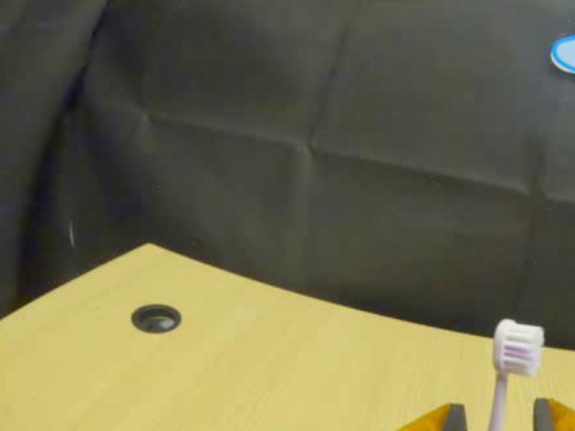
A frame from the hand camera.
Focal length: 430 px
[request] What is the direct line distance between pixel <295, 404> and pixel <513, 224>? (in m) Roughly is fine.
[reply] 0.39m.
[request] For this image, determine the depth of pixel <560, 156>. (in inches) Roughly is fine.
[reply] 18in.
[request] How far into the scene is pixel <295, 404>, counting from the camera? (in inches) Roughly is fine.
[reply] 14in.
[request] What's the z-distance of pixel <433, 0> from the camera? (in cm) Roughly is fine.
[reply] 50cm.
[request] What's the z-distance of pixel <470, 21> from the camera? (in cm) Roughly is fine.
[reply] 48cm.
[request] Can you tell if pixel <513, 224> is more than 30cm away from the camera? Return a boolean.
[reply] True
